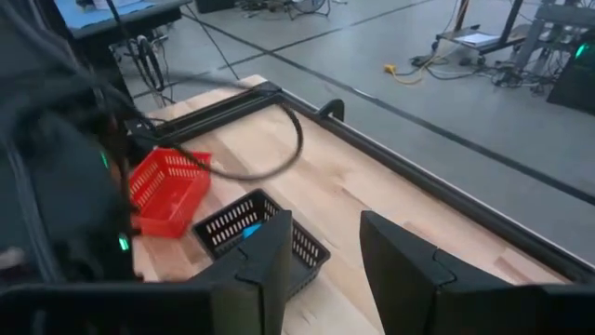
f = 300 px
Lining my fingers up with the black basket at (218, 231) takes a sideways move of 125 mm to the left.
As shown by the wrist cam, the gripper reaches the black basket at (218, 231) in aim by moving down.
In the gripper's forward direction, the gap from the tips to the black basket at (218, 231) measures 271 mm.
